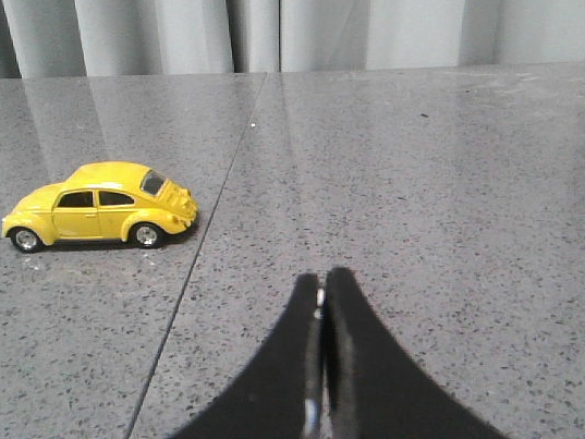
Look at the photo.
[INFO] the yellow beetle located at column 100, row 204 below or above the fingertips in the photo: Above.
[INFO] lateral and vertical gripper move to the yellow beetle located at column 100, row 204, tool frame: Left: 12.8 centimetres; down: 5.7 centimetres.
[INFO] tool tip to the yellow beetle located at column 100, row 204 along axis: 17.9 centimetres.
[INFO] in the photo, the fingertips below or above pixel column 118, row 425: Above.
